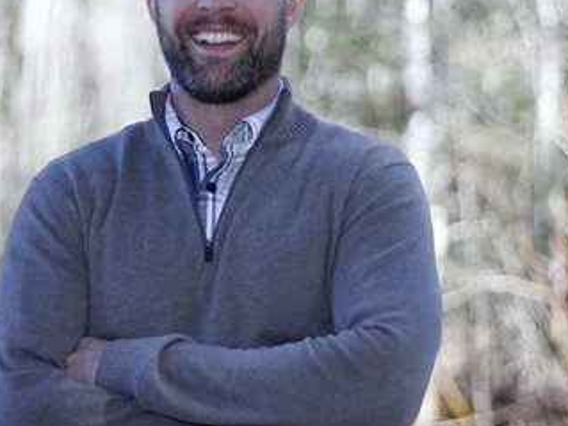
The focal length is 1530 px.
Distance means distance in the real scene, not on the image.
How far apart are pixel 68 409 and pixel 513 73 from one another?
12.5 metres

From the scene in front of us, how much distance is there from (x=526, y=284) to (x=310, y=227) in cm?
548

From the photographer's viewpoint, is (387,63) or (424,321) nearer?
(424,321)

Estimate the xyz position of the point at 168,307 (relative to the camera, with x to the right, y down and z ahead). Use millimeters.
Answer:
(-176, 144, 2331)

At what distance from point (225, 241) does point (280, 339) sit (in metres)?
0.17

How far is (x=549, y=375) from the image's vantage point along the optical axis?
9325mm

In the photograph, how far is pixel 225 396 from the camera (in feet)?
7.37

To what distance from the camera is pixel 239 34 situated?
2.37 meters

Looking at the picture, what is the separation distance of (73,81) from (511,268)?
20.5 m

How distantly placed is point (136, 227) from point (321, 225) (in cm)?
29

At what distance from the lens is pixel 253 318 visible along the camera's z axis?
2314 mm

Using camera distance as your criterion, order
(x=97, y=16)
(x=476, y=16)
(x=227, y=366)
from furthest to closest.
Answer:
(x=97, y=16), (x=476, y=16), (x=227, y=366)

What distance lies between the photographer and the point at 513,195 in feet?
32.0

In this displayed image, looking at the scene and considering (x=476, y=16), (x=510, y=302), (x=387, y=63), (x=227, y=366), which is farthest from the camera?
(x=476, y=16)

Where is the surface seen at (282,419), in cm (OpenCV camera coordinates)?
(0, 30, 224)

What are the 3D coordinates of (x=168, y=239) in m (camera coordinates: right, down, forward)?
(-0.18, 0.04, 2.33)

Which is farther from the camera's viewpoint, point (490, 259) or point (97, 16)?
point (97, 16)

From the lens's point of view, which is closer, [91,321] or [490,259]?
[91,321]

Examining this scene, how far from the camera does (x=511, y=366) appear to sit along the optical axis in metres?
11.3

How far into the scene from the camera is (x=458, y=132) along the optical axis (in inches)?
435

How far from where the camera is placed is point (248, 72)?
2.38 meters

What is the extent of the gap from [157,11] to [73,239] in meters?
0.39

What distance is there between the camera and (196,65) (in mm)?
2380
